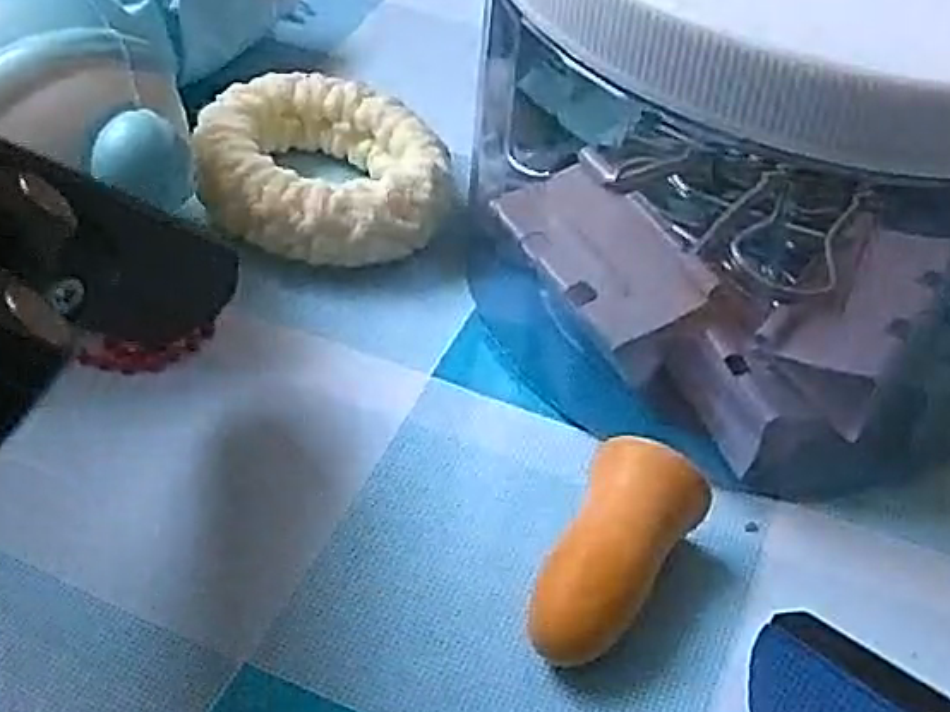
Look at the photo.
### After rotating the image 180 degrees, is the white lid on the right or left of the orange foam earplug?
left

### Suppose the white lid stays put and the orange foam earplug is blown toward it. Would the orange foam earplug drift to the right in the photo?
yes

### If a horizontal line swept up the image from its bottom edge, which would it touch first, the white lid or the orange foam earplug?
the orange foam earplug

